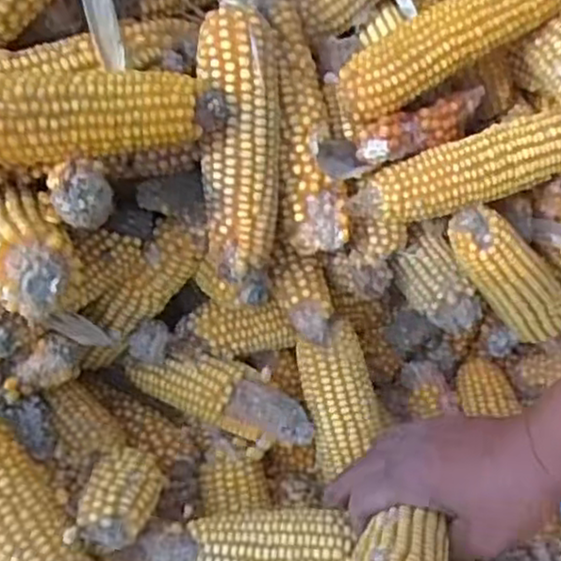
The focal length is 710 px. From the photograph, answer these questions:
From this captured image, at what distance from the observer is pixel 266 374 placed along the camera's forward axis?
525mm

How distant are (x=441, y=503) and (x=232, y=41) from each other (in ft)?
0.950

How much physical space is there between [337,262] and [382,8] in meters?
0.196

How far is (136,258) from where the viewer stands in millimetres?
481

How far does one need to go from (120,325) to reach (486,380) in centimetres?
28.8

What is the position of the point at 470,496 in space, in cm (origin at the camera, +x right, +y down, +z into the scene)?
(10.5, 12.0, 38.5)

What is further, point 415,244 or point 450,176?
point 415,244

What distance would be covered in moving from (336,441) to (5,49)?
0.317 metres

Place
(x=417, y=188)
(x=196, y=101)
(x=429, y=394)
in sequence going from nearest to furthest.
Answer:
1. (x=196, y=101)
2. (x=417, y=188)
3. (x=429, y=394)

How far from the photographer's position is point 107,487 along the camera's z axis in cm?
42.8

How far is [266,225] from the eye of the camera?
44.8cm

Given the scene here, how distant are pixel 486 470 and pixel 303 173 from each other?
8.46 inches

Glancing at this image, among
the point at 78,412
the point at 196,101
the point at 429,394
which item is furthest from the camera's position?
the point at 429,394

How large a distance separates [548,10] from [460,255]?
165 mm

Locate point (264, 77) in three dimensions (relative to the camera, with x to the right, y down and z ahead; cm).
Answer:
(-0.9, -11.9, 42.6)

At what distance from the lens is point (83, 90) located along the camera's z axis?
1.196 feet

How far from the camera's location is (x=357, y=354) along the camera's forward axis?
0.510 meters

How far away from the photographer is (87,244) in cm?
45.7

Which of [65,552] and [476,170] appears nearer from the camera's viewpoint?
[65,552]

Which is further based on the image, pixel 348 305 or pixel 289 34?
pixel 348 305

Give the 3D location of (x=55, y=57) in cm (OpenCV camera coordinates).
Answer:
(-12.4, -12.3, 40.3)

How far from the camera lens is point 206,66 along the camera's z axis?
0.424 m

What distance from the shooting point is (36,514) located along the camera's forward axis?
15.87 inches
